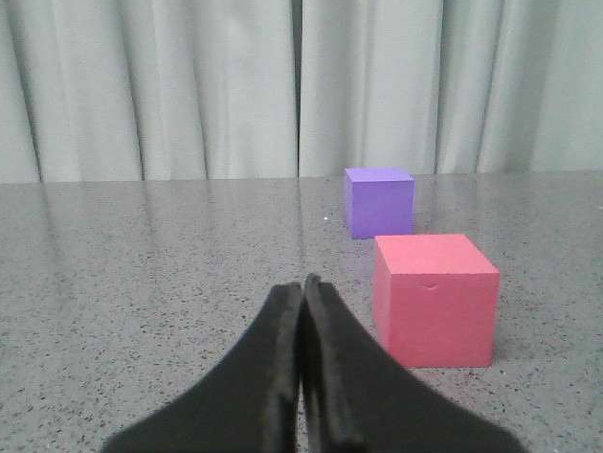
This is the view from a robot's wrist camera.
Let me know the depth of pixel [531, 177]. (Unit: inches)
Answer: Approx. 27.3 in.
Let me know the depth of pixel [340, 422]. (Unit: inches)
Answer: Approx. 2.6 in.
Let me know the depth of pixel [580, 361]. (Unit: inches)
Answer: Approx. 11.0 in.
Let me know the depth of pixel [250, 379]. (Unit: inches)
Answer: Approx. 2.9 in.
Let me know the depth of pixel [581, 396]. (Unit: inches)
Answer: Approx. 10.0 in.
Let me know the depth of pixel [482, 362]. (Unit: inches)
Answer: Approx. 10.9 in.
